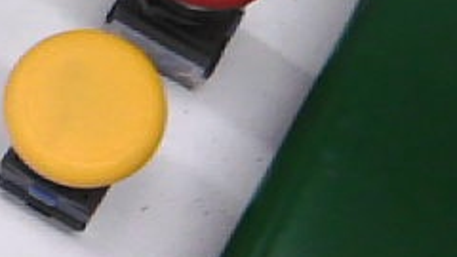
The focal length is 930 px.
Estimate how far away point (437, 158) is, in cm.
24.1
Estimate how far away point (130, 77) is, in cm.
22.1
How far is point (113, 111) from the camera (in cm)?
21.7
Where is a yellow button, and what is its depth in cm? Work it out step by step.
Location: (86, 107)
Endpoints: (70, 31), (101, 186)
Size in pixels = sqrt((101 - 70)^2 + (186 - 31)^2) = 158 px
Actual size ≈ 3.8 cm
Distance = focal length * actual size / size in pixels = 930 * 3.8 / 158 = 22.4 cm
